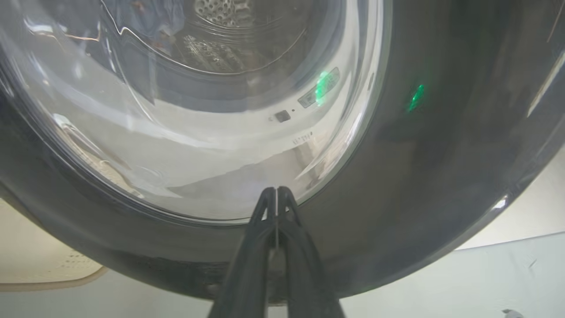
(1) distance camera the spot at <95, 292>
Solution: Roughly 0.408 m.
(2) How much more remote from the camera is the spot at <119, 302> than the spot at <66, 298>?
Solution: Roughly 0.069 m.
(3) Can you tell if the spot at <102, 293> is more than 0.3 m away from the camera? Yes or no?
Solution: Yes.
